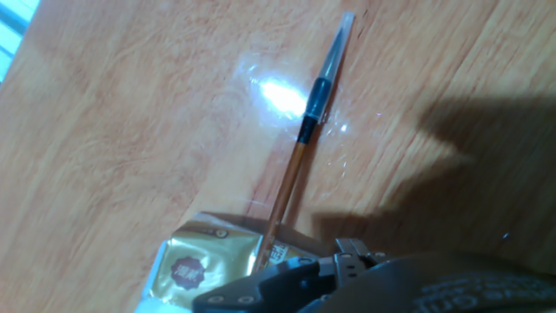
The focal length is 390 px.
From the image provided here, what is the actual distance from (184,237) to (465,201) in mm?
173

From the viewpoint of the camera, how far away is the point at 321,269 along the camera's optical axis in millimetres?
137

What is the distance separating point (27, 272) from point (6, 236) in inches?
1.26

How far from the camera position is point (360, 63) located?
24.6cm

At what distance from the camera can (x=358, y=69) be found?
0.811ft

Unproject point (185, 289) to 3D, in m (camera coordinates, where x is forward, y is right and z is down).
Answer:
(0.227, -0.056, 0.076)

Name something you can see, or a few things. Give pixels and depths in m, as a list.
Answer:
- gold-patterned block (204, 266): 0.226 m
- brush (299, 152): 0.230 m

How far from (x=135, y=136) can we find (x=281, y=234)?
0.401ft

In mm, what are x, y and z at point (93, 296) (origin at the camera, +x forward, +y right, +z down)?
(299, -144, 105)

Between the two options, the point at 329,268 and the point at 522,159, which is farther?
the point at 522,159

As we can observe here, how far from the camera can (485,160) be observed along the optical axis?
0.242 metres

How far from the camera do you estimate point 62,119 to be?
28.4cm

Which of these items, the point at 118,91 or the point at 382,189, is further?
the point at 118,91

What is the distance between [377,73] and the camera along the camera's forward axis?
0.806 feet

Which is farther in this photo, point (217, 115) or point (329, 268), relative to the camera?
point (217, 115)

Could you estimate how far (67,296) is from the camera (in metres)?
0.302

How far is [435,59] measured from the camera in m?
0.240

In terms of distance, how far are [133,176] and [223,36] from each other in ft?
0.384
